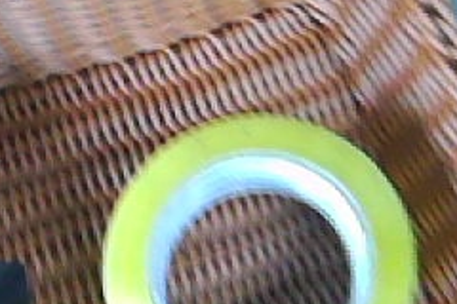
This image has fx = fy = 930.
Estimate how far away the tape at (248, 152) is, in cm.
33.9
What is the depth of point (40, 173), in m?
0.401
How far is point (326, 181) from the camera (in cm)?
35.5
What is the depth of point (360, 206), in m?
0.350
